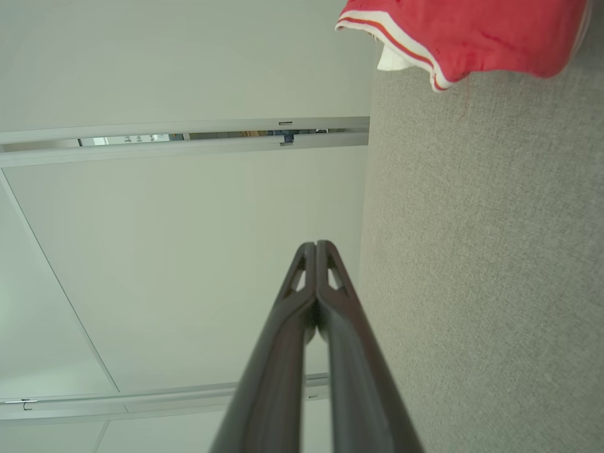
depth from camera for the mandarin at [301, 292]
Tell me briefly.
I can't see the mandarin here.
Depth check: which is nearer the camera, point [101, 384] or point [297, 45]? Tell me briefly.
I'd say point [297, 45].
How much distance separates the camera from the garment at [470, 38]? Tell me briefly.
It's roughly 13.1 cm from the lens.
